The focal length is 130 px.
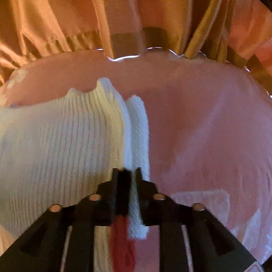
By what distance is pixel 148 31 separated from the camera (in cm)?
26.3

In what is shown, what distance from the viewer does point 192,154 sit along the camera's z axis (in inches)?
6.60

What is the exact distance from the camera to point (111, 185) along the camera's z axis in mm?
89

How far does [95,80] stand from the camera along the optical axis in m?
0.250

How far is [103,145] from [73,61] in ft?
0.975

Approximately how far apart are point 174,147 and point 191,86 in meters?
0.159

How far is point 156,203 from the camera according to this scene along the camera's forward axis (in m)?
0.073

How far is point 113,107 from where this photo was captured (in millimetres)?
167

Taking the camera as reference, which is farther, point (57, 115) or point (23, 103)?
point (23, 103)

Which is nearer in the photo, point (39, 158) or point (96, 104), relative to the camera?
point (39, 158)

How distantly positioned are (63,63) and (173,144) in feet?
1.205

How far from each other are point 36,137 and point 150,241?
0.707 ft

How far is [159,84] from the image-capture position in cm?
24.4

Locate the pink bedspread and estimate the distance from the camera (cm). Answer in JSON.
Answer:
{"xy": [220, 125], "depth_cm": 20.2}

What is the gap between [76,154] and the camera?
0.484 feet

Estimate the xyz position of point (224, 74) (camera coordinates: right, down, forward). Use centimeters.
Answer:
(26.0, -17.8, 27.7)

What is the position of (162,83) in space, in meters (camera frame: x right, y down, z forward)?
(0.055, -0.109, 0.248)

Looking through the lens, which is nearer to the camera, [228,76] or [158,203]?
[158,203]
